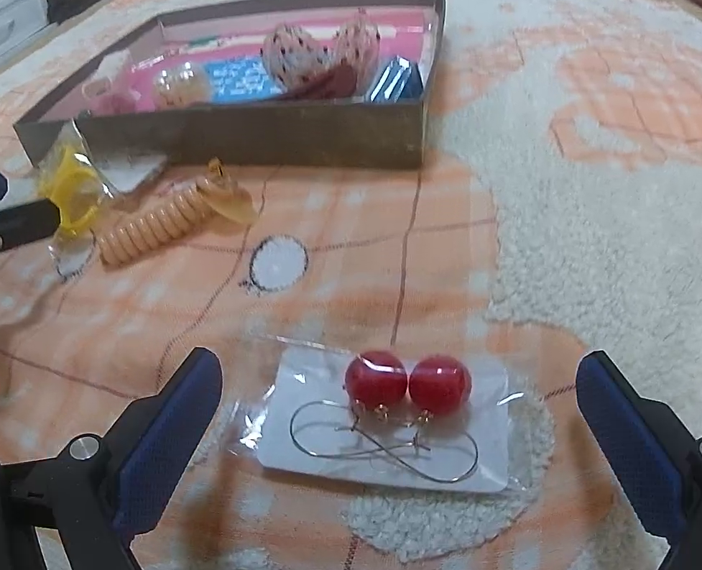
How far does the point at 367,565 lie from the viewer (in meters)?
0.100

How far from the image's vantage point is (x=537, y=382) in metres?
0.125

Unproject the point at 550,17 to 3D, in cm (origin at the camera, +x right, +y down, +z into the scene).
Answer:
(19.4, -26.2, 34.5)

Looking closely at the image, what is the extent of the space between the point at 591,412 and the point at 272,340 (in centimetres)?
10.0

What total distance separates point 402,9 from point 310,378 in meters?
0.343

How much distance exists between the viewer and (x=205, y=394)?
0.343 ft

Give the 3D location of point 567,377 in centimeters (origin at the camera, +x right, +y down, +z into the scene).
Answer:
(6.6, 3.1, 12.4)

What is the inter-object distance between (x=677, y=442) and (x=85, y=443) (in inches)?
4.42

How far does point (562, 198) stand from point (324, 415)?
137 millimetres

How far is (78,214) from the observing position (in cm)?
19.8

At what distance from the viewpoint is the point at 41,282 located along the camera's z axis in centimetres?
18.3

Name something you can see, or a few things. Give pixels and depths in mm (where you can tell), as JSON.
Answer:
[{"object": "box", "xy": [288, 127], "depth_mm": 207}, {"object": "yellow hoops", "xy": [76, 191]}]

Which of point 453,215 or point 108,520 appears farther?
point 453,215

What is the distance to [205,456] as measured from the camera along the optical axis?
4.80 inches

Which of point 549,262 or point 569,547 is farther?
point 549,262

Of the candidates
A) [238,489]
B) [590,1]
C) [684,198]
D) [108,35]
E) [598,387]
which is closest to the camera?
[598,387]

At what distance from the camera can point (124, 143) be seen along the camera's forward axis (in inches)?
9.12

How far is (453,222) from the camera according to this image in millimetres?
178
